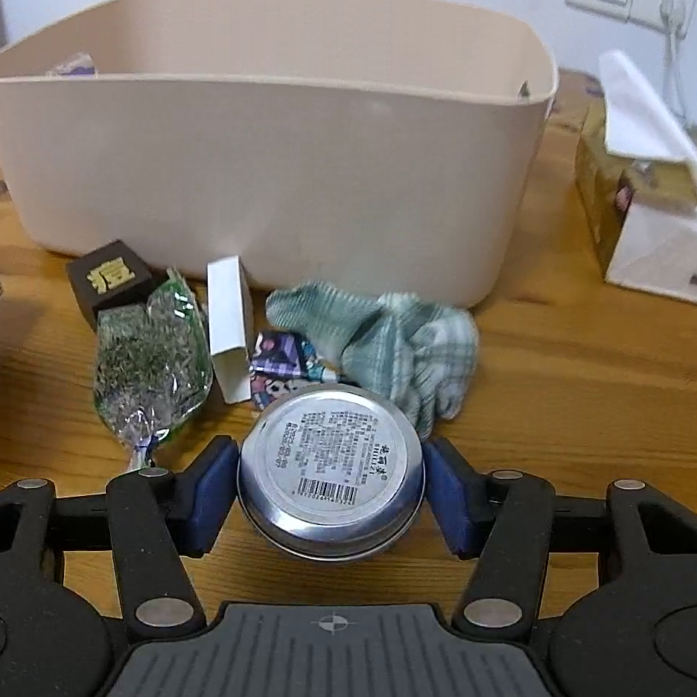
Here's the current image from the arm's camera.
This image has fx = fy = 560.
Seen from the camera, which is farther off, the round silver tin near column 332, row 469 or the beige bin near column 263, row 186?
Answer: I'd go with the beige bin.
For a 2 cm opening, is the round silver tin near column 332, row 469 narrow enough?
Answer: no
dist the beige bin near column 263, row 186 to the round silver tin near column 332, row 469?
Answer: It comes to 13.2 cm.
